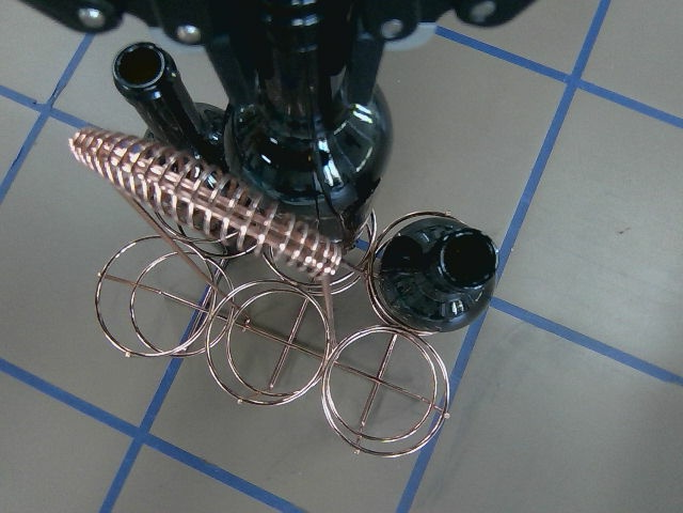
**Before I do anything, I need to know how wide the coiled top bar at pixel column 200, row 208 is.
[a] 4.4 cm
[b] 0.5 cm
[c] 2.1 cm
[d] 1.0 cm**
c

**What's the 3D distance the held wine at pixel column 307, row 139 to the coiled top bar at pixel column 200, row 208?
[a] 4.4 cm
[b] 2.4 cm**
a

